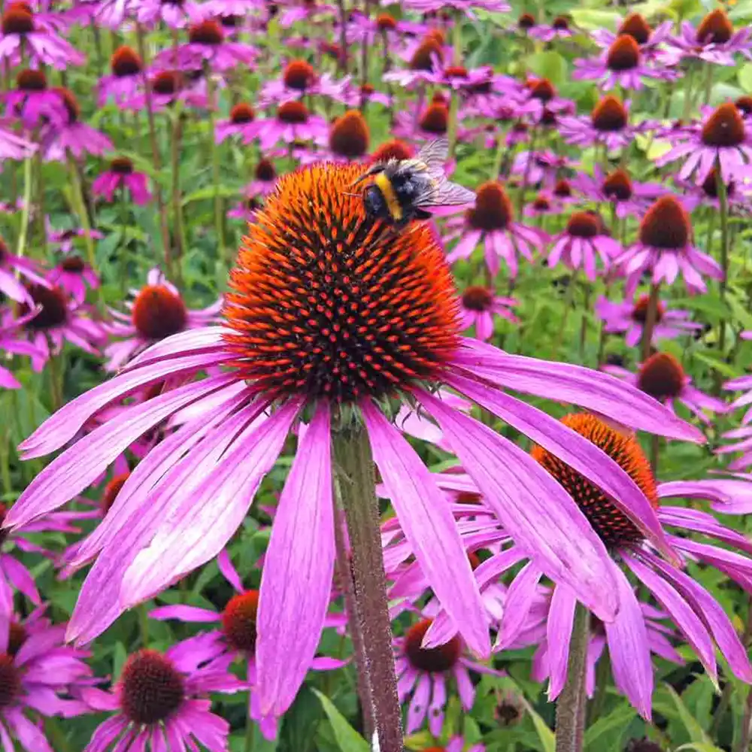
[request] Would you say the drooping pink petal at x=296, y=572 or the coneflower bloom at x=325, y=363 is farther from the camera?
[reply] That's the coneflower bloom.
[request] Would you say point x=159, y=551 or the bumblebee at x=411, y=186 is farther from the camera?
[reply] That's the bumblebee at x=411, y=186.
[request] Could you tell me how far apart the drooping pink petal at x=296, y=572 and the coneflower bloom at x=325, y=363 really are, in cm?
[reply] Just about 4.3 centimetres.
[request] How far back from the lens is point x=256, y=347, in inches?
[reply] It's about 8.1 inches away.
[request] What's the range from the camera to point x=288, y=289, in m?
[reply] Maybe 0.208 metres.
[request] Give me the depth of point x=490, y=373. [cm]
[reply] That's 20.6 centimetres.
